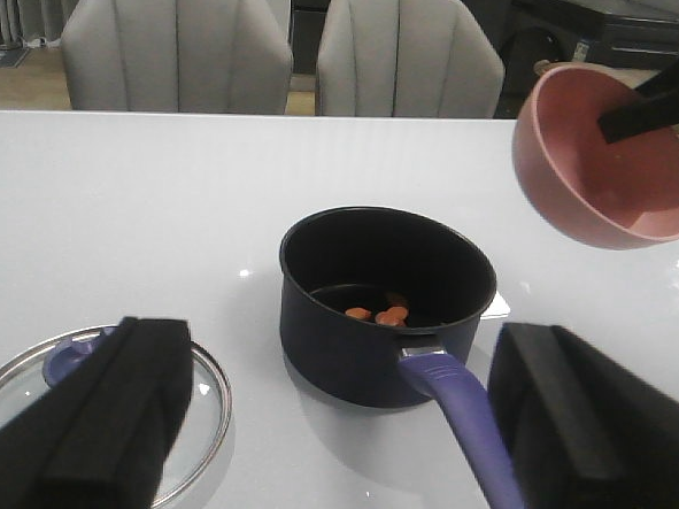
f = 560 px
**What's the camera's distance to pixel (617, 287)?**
I'd estimate 60.3 centimetres.

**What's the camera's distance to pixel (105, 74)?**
I'd estimate 112.1 centimetres.

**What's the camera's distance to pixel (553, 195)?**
I'd estimate 35.8 centimetres.

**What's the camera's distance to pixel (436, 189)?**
I'd estimate 76.5 centimetres.

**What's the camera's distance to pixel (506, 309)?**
I'd estimate 54.6 centimetres.

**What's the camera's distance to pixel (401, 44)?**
I'd estimate 133.4 centimetres.

